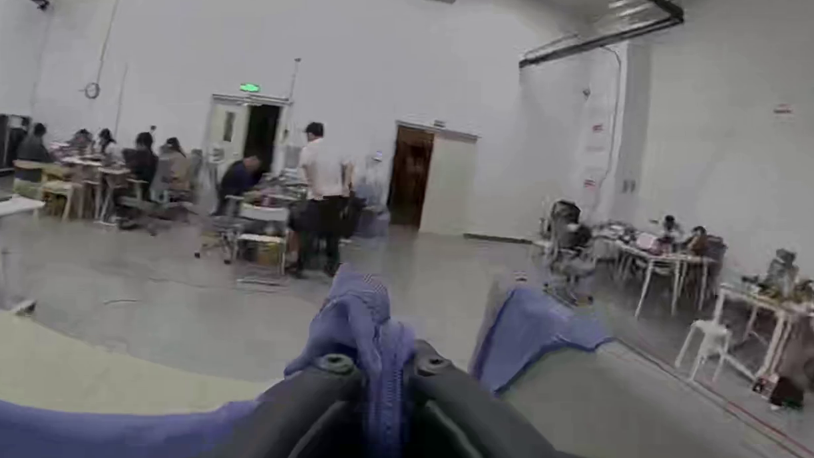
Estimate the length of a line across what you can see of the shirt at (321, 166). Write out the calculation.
True size ≈ 61.2 cm
Edge pixels: (313, 140), (331, 195)
Apparent size = √((331 − 313)² + (195 − 140)²) = 58 px
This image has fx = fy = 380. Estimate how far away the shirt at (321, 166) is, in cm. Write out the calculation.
Depth = focal length × true size / apparent size = 380 × 61.2 / 58 = 401.0 cm
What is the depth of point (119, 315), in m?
2.22
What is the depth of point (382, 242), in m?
6.17
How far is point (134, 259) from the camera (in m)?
3.32
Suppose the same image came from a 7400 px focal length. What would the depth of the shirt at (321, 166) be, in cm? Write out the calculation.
Depth = focal length × true size / apparent size = 7400 × 61.2 / 58 = 7808.3 cm
